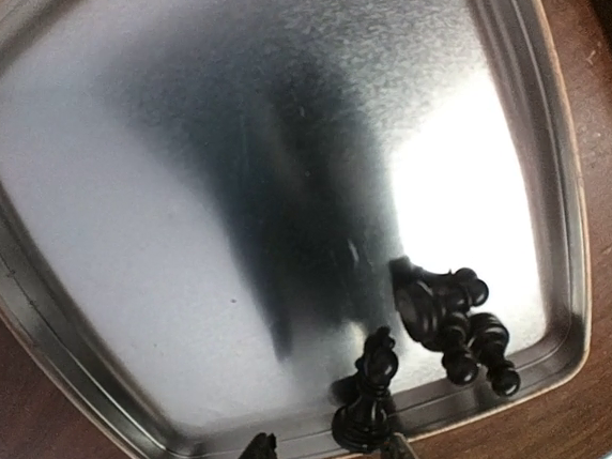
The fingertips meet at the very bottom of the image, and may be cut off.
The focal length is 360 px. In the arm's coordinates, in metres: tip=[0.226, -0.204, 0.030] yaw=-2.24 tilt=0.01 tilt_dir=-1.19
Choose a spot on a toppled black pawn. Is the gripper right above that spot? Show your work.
Toppled black pawn: pixel (362, 429)
Spot straight below the gripper: (328, 395)
Error right in the image ≈ 0.010 m
Error up in the image ≈ 0.002 m
Image right, in the arm's axes = (cos(yaw), sin(yaw)) = (cos(-2.24), sin(-2.24)) = (-0.620, -0.784)
Image up, in the arm's axes = (-sin(yaw), cos(yaw)) = (0.784, -0.620)
Move = error right * image right + error up * image up = 0.010 * (-0.620, -0.784) + 0.002 * (0.784, -0.620) = (-0.005, -0.009) m
New position = tip + move = (0.226, -0.204) + (-0.005, -0.009) = (0.221, -0.213) m
Length of the move = sqrt((-0.005)^2 + (-0.009)^2) = 0.010 m
Lined up (within 0.02 m)? 0.010 < 0.02, so yes
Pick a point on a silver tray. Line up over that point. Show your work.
Silver tray: pixel (207, 172)
Spot straight below the gripper: (328, 395)
Error right in the image ≈ -0.030 m
Error up in the image ≈ 0.073 m
Image right, in the arm's axes = (cos(yaw), sin(yaw)) = (cos(-2.24), sin(-2.24)) = (-0.620, -0.784)
Image up, in the arm's axes = (-sin(yaw), cos(yaw)) = (0.784, -0.620)
Move = error right * image right + error up * image up = -0.030 * (-0.620, -0.784) + 0.073 * (0.784, -0.620) = (0.076, -0.022) m
New position = tip + move = (0.226, -0.204) + (0.076, -0.022) = (0.302, -0.226) m
Length of the move = sqrt(0.076^2 + (-0.022)^2) = 0.079 m
Lined up to begin with (within 0.02 m)? 0.079 >= 0.02, so no
